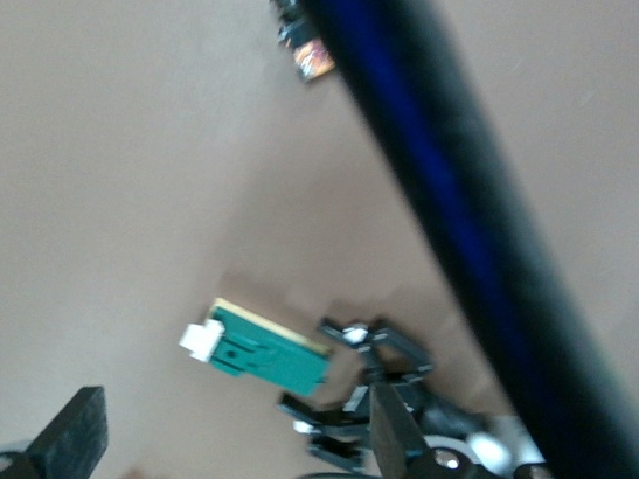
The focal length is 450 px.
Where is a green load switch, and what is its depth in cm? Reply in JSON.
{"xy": [240, 341], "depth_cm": 39.2}
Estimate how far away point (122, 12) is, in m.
0.350
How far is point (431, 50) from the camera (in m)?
0.236
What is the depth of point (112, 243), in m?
0.412
